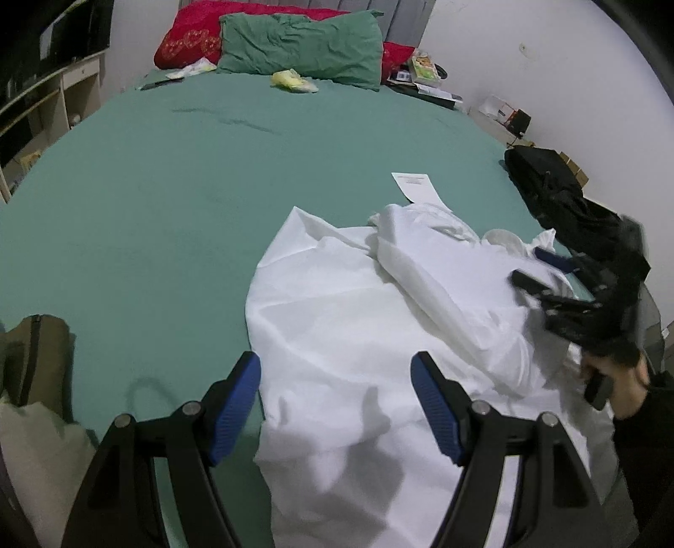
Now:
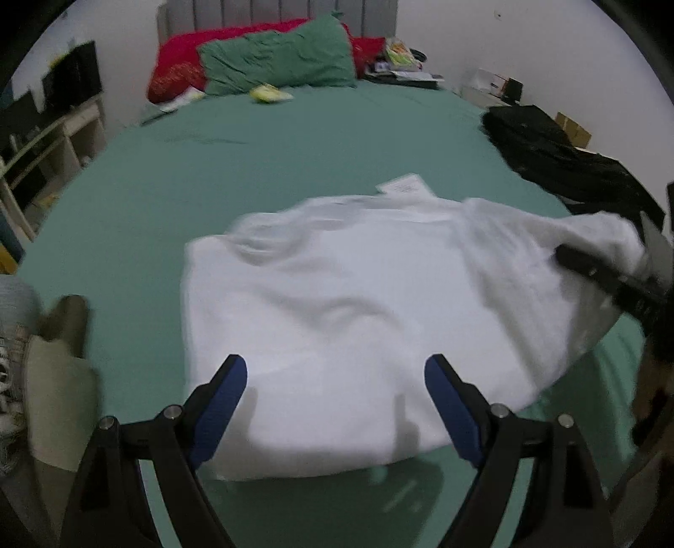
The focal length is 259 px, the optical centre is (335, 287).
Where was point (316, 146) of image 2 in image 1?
[352, 156]
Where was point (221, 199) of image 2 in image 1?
[245, 202]
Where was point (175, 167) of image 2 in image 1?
[181, 145]
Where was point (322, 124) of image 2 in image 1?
[354, 128]
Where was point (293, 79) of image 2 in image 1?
[317, 71]
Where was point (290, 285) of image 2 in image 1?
[355, 350]
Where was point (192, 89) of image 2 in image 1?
[204, 60]
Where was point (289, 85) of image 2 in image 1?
[311, 76]
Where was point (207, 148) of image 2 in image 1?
[221, 129]
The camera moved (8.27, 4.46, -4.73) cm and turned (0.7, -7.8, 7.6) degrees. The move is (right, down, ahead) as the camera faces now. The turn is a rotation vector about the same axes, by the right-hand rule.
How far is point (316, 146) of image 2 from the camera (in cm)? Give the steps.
Same point in image 1: (352, 156)
Lens distortion: too large to triangulate
Estimated depth ≈ 40.6 cm
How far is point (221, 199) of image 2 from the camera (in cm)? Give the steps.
Same point in image 1: (245, 202)
Lens distortion: too large to triangulate
Estimated depth ≈ 31.1 cm
